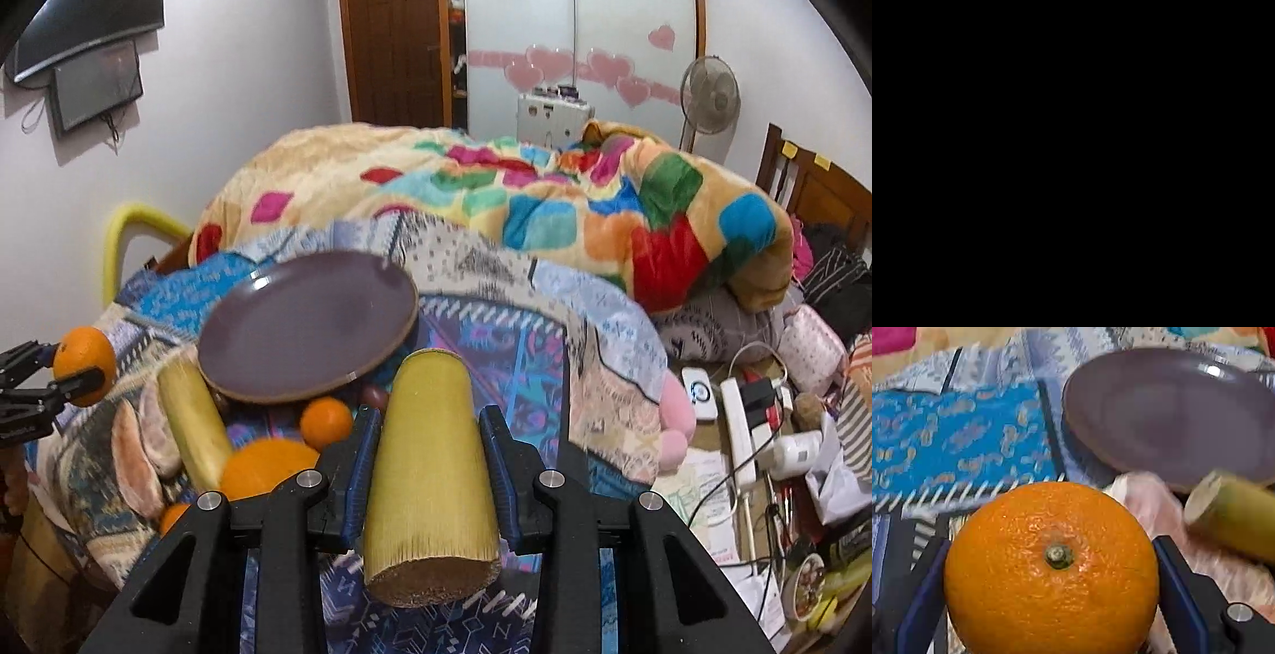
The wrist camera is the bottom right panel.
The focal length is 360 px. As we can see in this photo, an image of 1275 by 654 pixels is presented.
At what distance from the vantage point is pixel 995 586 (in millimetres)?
84

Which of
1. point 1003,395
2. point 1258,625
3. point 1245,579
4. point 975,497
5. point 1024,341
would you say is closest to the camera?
point 1258,625

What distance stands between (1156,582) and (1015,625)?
0.136 ft

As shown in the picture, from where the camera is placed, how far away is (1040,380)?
308 mm

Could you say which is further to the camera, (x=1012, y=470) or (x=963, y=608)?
(x=1012, y=470)

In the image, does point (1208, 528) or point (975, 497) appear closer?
point (1208, 528)

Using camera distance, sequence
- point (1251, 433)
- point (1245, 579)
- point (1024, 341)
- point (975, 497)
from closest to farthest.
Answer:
1. point (1245, 579)
2. point (975, 497)
3. point (1251, 433)
4. point (1024, 341)

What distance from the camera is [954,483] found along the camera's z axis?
22.8 cm

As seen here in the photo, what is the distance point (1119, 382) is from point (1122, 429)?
0.063m

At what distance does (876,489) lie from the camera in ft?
0.732

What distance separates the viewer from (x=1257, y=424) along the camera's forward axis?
268 mm

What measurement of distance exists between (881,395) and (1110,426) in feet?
0.901

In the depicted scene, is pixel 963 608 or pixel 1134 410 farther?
pixel 1134 410

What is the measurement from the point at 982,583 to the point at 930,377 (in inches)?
14.82

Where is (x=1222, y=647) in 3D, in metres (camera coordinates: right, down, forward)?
(0.034, 0.036, 0.070)

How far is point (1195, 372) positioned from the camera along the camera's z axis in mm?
316

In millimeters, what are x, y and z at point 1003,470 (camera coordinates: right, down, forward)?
(-47, -13, 238)

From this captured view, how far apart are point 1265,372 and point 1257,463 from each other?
162 millimetres

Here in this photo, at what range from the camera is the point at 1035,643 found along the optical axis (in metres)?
0.080

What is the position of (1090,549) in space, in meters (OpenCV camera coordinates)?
(0.004, 0.015, 0.091)

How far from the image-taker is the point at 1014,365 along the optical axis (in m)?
0.428

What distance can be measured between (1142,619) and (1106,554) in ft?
0.069

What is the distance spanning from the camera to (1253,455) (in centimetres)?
24.4
